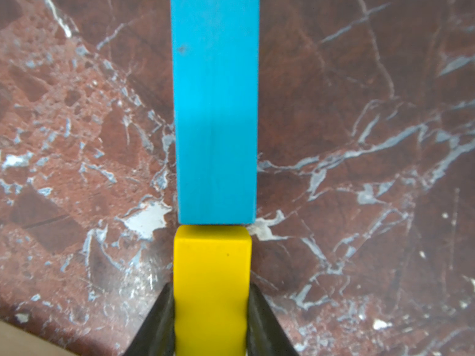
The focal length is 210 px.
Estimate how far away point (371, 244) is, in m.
0.09
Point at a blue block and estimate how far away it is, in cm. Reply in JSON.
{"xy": [214, 15], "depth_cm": 6.8}
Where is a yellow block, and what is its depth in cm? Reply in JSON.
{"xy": [212, 249], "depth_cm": 7.9}
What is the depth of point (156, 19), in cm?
8.3
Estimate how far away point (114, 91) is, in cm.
8.6
